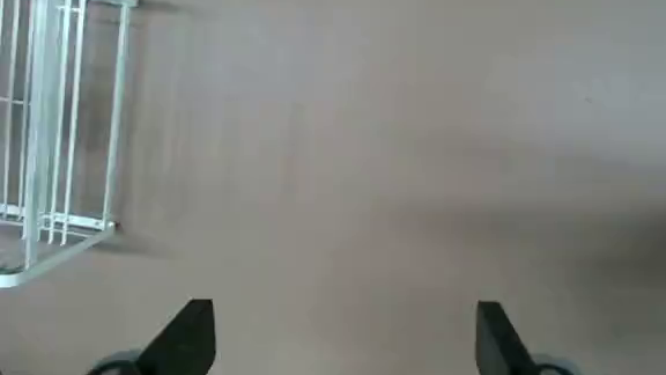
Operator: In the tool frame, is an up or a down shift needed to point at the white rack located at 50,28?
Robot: up
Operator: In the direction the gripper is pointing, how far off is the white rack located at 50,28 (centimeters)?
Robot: 28.3
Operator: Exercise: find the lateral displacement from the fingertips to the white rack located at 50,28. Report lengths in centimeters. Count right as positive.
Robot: -30.4
